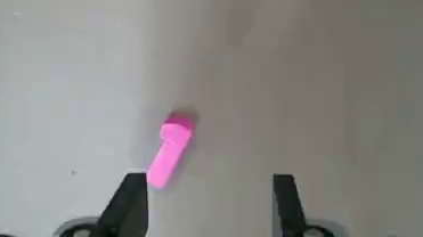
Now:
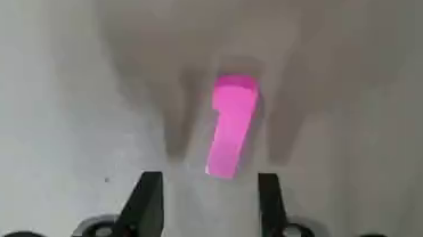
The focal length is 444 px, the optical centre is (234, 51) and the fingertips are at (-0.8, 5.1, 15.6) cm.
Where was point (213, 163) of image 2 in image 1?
[151, 178]
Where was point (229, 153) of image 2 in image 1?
[163, 172]
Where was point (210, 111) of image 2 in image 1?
[157, 139]
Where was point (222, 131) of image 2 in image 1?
[162, 154]
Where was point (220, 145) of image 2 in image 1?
[159, 163]
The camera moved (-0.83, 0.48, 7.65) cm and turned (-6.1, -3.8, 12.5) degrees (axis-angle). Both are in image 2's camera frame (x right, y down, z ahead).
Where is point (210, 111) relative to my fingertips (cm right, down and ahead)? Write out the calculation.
Match in image 1: (157, 139)
Lens distortion: small
With the camera's turn undone = (157, 139) rotated by (6.1, 3.8, -12.5) degrees = (203, 102)
Parallax in y = 102 − 111 = -9 px, too small to triangulate
Depth by eye ≈ 16.8 cm
Right of the camera = (x − centre x) × depth / focal length = (210 − 234) × 16.8 / 444 = -0.9 cm
Down from the camera = (y − centre y) × depth / focal length = (111 − 51) × 16.8 / 444 = 2.3 cm
From the fingertips = (right, down, depth) − fingertips = (-0.9, 2.3, 16.8) − (-0.8, 5.1, 15.6) = (-0.1, -2.8, 1.2) cm
Between the fingers? no
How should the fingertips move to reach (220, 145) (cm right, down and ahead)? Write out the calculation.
Match in image 1: (159, 163)
Lens distortion: small
With the camera's turn undone = (159, 163) rotated by (6.1, 3.8, -12.5) degrees = (210, 124)
Parallax in y = 124 − 145 = -21 px
Pixels from centre = 124 − 51 = 73 px
Depth = (focal length × move down − pixels from centre × move ahead) / parallax = (444 × 0.48 − 73 × 7.65) / (-21) = (213.12 − 558.45) / (-21) = -345.33 / (-21) = 16.4 cm
Right of the camera = (x − centre x) × depth / focal length = (220 − 234) × 16.4 / 444 = -0.5 cm
Down from the camera = (y − centre y) × depth / focal length = (145 − 51) × 16.4 / 444 = 3.5 cm
From the fingertips = (right, down, depth) − fingertips = (-0.5, 3.5, 16.4) − (-0.8, 5.1, 15.6) = (0.3, -1.6, 0.8) cm
Between the fingers? maybe
